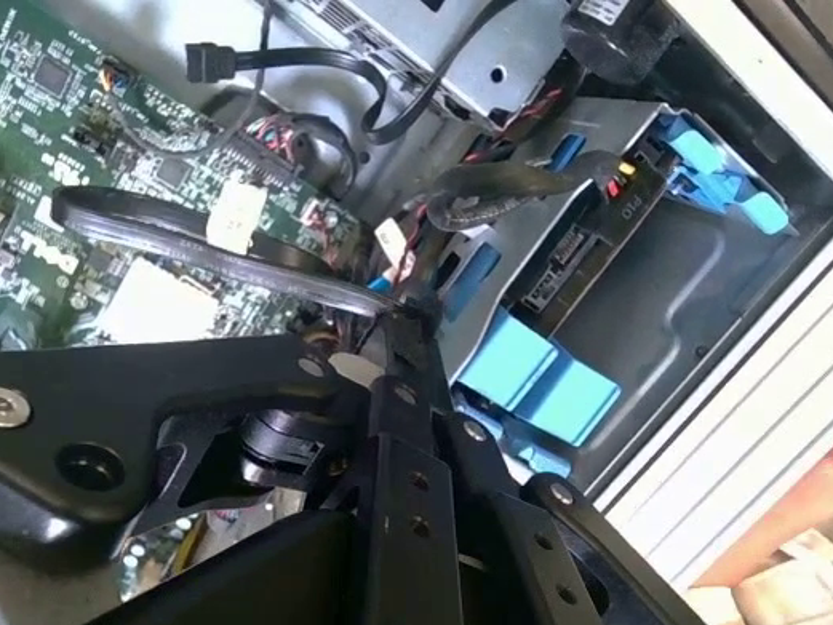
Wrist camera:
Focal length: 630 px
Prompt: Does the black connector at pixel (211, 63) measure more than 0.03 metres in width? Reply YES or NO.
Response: NO

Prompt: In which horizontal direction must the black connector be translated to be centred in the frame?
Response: right

